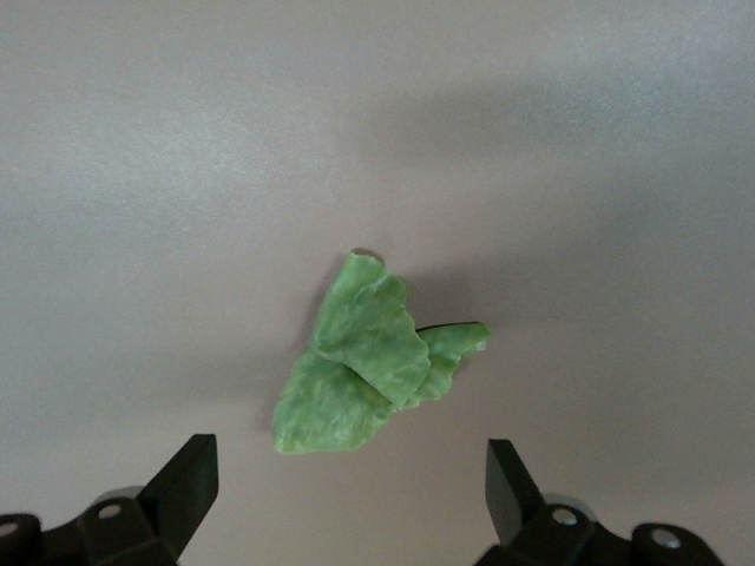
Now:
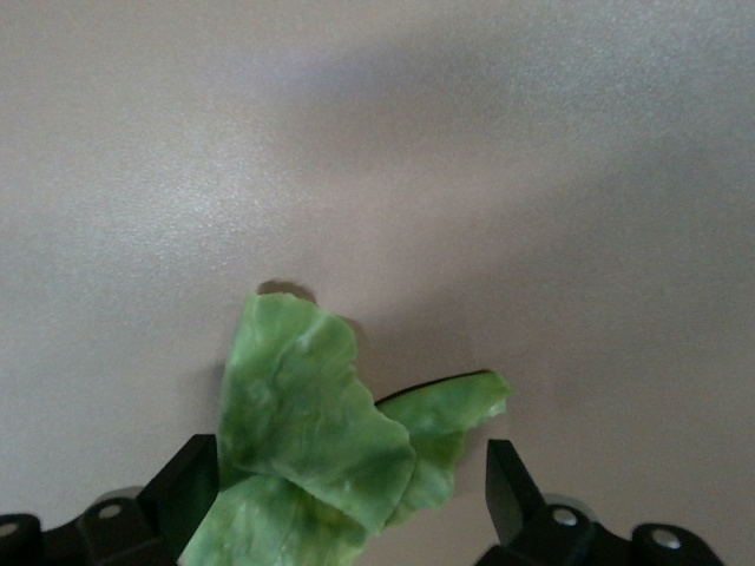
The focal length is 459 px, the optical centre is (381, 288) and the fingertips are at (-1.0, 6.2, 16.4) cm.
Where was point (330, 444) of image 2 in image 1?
[383, 348]
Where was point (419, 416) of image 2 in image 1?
[434, 343]
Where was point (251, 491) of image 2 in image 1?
[326, 373]
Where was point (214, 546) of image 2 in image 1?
[298, 404]
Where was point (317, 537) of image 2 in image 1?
[361, 407]
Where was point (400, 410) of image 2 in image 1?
[425, 337]
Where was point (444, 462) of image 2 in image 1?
[446, 370]
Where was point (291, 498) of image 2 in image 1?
[350, 382]
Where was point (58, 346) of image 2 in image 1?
[220, 268]
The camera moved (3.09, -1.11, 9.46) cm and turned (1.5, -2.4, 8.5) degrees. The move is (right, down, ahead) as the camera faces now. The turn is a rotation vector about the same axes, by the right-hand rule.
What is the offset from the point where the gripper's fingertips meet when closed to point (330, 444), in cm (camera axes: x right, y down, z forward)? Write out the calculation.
Same point in image 1: (383, 348)
Lens distortion: small
With the camera's turn undone = (383, 348) rotated by (-1.5, 2.4, -8.5) degrees = (412, 358)
Disparity in y = 358 − 444 = -86 px
Pixels from centre = 358 − 288 = 70 px
Depth = (focal length × move down − pixels from centre × move ahead) / disparity = (459 × (-1.11) − 70 × 9.46) / (-86) = (-509.49 − 662.2) / (-86) = -1171.69 / (-86) = 13.6 cm
Right of the camera = (x − centre x) × depth / focal length = (330 − 381) × 13.6 / 459 = -1.5 cm
Down from the camera = (y − centre y) × depth / focal length = (444 − 288) × 13.6 / 459 = 4.6 cm
From the fingertips = (right, down, depth) − fingertips = (-1.5, 4.6, 13.6) − (-1.0, 6.2, 16.4) = (-0.5, -1.6, -2.8) cm
Would the fingertips close on that exact spot? no
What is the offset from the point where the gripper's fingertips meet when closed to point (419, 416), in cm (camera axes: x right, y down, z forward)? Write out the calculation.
Same point in image 1: (434, 343)
Lens distortion: small
With the camera's turn undone = (434, 343) rotated by (-1.5, 2.4, -8.5) degrees = (462, 346)
Disparity in y = 346 − 416 = -70 px
Pixels from centre = 346 − 288 = 58 px
Depth = (focal length × move down − pixels from centre × move ahead) / disparity = (459 × (-1.11) − 58 × 9.46) / (-70) = (-509.49 − 548.68) / (-70) = -1058.17 / (-70) = 15.1 cm
Right of the camera = (x − centre x) × depth / focal length = (419 − 381) × 15.1 / 459 = 1.3 cm
Down from the camera = (y − centre y) × depth / focal length = (416 − 288) × 15.1 / 459 = 4.2 cm
From the fingertips = (right, down, depth) − fingertips = (1.3, 4.2, 15.1) − (-1.0, 6.2, 16.4) = (2.3, -2.0, -1.3) cm
Would the fingertips close on that exact spot? no
